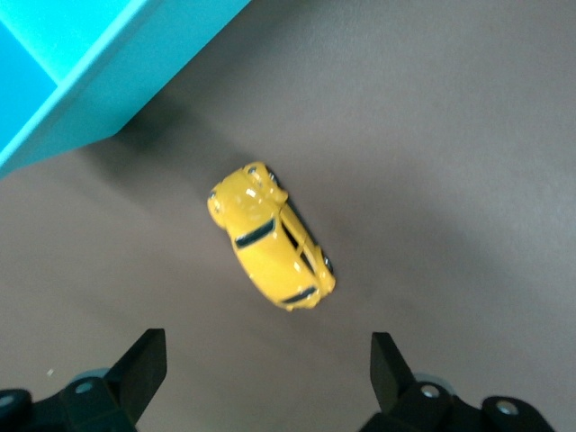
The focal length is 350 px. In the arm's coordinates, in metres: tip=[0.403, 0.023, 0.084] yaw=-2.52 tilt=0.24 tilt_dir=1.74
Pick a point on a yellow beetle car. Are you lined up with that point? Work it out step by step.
Yellow beetle car: pixel (279, 254)
Going straight down, the gripper lands at: (284, 288)
Gap right in the picture ≈ -0.002 m
Gap up in the picture ≈ 0.023 m
Picture right, in the arm's axes = (cos(yaw), sin(yaw)) = (cos(-2.52), sin(-2.52)) = (-0.813, -0.582)
Picture up, in the arm's axes = (-sin(yaw), cos(yaw)) = (0.582, -0.813)
Move = gap right × picture right + gap up × picture up = -0.002 × (-0.813, -0.582) + 0.023 × (0.582, -0.813) = (0.015, -0.018) m
New position = tip + move = (0.403, 0.023) + (0.015, -0.018) = (0.418, 0.005) m
Length of the move = √(0.015² + (-0.018)²) = 0.023 m
Lined up (within 0.02 m)? 0.023 ≥ 0.02, so no
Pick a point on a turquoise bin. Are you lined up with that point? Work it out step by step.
Turquoise bin: pixel (83, 63)
Going straight down, the gripper lands at: (284, 288)
Gap right in the picture ≈ -0.060 m
Gap up in the picture ≈ 0.126 m
Picture right, in the arm's axes = (cos(yaw), sin(yaw)) = (cos(-2.52), sin(-2.52)) = (-0.813, -0.582)
Picture up, in the arm's axes = (-sin(yaw), cos(yaw)) = (0.582, -0.813)
Move = gap right × picture right + gap up × picture up = -0.060 × (-0.813, -0.582) + 0.126 × (0.582, -0.813) = (0.122, -0.068) m
New position = tip + move = (0.403, 0.023) + (0.122, -0.068) = (0.525, -0.045) m
Length of the move = √(0.122² + (-0.068)²) = 0.140 m
Lined up (within 0.02 m)? 0.140 ≥ 0.02, so no
